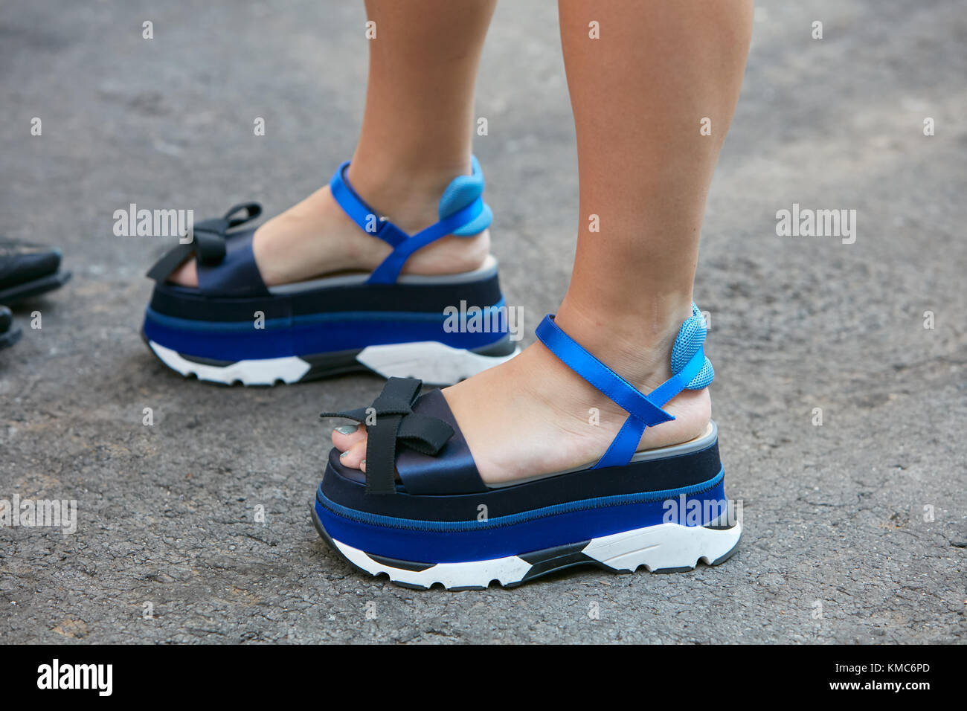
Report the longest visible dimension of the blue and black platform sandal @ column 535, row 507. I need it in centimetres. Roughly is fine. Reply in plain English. Roughly 25 cm at its longest.
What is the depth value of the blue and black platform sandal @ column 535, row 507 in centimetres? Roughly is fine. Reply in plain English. Roughly 84 cm from the viewpoint.
